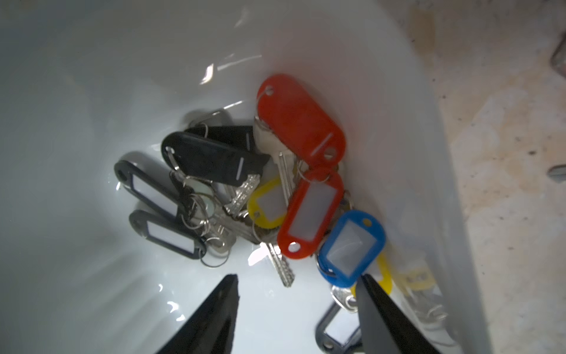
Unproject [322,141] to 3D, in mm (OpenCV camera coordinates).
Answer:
(15, -13, 88)

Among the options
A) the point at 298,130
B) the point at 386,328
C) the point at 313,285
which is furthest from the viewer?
the point at 313,285

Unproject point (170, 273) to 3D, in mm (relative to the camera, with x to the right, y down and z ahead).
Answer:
(-74, 58, 123)

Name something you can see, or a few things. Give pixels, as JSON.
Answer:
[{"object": "blue tag", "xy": [352, 245]}]

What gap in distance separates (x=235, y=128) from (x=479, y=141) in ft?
0.391

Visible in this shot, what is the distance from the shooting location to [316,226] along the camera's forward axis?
0.309 feet

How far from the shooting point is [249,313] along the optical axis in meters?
0.129

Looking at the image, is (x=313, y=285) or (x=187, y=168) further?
(x=313, y=285)

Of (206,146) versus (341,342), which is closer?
(206,146)

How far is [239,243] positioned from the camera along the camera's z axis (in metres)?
0.118

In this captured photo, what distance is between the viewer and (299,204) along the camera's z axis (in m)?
0.093

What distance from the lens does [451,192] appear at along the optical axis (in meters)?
0.103

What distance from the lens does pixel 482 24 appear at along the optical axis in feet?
0.285

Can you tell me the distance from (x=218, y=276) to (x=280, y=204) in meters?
0.066

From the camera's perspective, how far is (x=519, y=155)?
3.80 inches

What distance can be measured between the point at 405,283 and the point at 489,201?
6.0cm

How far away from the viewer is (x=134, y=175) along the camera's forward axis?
0.102 metres

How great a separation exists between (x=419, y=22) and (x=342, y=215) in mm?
89
